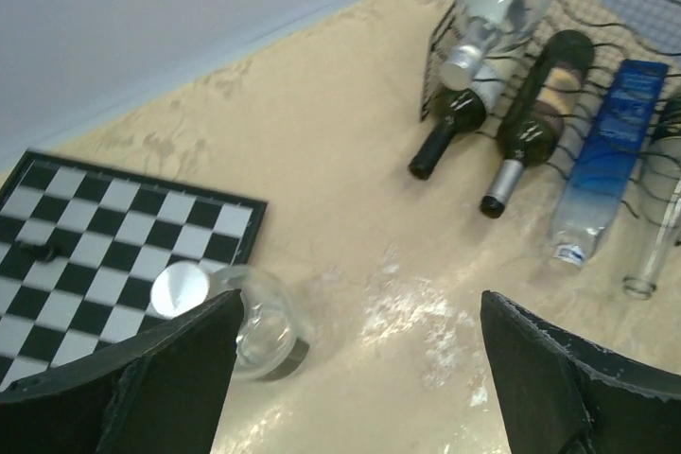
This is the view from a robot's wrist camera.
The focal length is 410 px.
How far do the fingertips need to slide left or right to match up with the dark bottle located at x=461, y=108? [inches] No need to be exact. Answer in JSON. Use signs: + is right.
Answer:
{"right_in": 4}
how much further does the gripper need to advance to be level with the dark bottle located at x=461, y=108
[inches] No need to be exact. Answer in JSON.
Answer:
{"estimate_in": 14}
